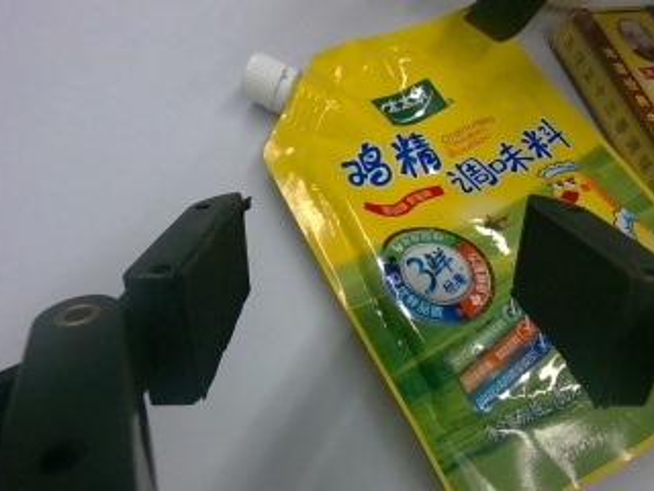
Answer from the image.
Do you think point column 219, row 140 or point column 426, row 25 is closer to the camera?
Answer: Between point column 426, row 25 and point column 219, row 140, the nearer to the camera turns out to be point column 219, row 140.
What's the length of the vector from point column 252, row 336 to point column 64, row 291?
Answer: A straight line from point column 252, row 336 to point column 64, row 291 would be 6.7 cm long.
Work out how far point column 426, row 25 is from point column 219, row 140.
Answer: As the crow flies, point column 426, row 25 to point column 219, row 140 is 12.3 cm.
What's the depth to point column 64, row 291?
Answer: The estimated depth of point column 64, row 291 from the camera is 15.8 cm.
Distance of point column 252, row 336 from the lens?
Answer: The scene depth at point column 252, row 336 is 15.7 cm.
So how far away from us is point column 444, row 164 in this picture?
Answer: The camera sees point column 444, row 164 at a depth of 19.1 cm.
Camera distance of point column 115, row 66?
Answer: As far as I can tell, point column 115, row 66 is 20.8 cm from the camera.
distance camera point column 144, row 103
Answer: Point column 144, row 103 has a depth from the camera of 20.0 cm.
